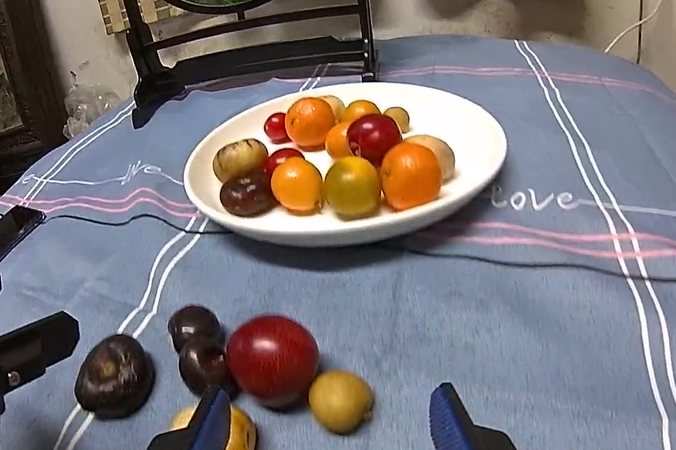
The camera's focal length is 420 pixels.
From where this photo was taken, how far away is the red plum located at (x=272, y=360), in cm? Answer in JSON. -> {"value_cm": 17.6}
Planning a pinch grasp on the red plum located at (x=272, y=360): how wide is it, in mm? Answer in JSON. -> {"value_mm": 42}
